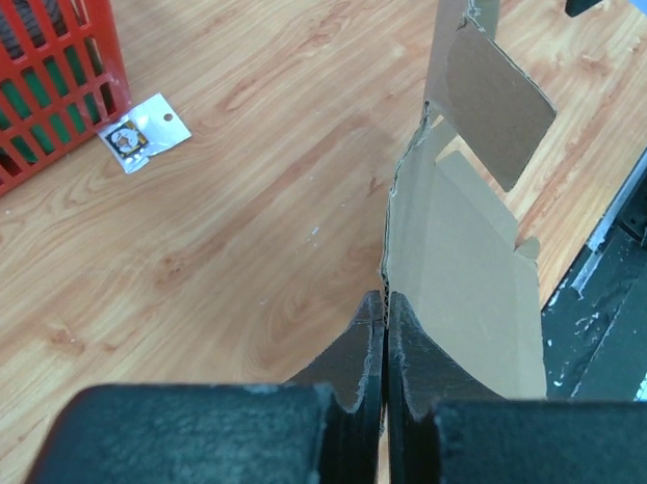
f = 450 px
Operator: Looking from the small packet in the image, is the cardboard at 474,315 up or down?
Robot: down
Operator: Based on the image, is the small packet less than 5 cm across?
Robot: no
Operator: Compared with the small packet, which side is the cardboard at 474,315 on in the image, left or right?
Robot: right
